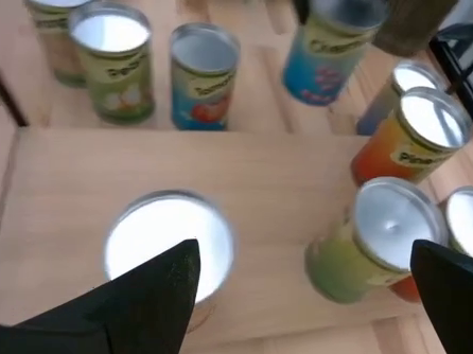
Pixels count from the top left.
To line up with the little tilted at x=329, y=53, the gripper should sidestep right.
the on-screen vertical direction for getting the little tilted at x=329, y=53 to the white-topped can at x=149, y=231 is down
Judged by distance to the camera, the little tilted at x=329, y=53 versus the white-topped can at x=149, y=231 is farther.
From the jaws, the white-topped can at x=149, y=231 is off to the left as seen in the photo.
